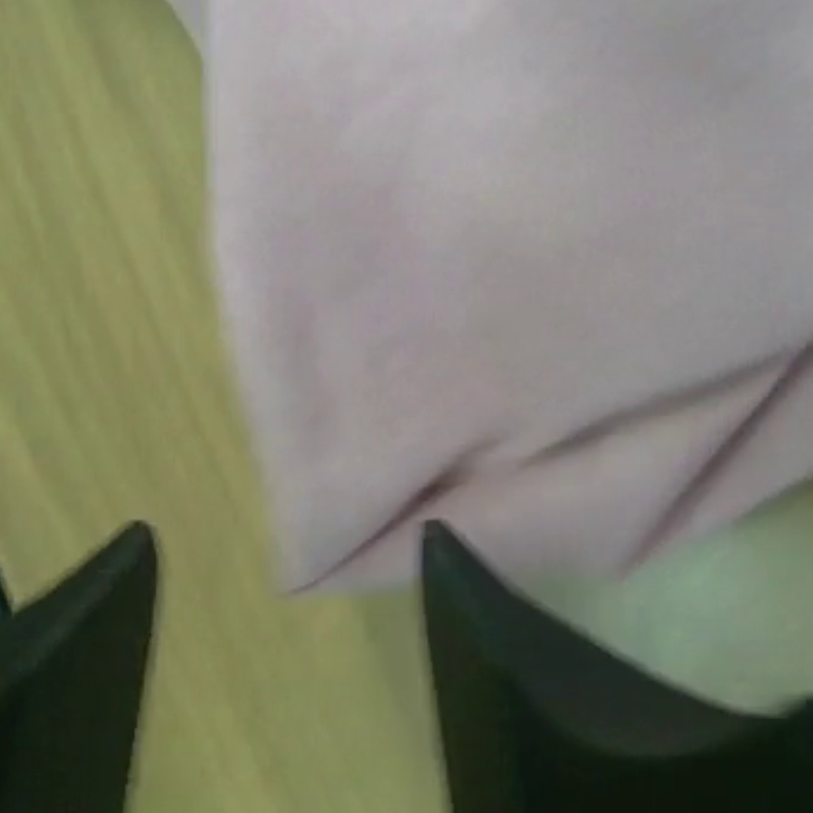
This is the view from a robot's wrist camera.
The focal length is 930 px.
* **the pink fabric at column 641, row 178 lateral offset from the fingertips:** Right 6.3 centimetres
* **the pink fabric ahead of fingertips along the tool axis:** 5.6 centimetres
